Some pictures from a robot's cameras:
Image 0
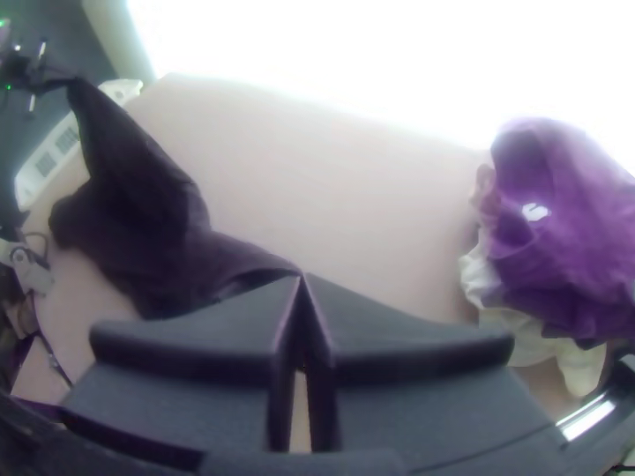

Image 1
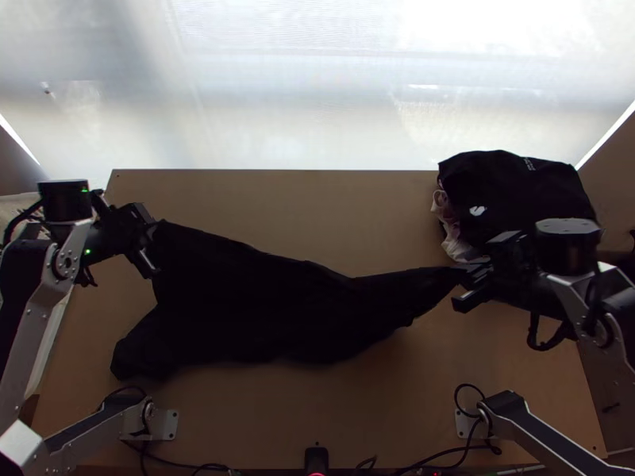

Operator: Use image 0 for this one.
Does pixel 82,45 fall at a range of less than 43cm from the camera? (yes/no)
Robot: No
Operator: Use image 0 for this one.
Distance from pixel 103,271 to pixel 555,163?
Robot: 69.4cm
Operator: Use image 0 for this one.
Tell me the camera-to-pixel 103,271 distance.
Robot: 43.7cm
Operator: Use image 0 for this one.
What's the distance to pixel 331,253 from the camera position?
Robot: 42.8cm
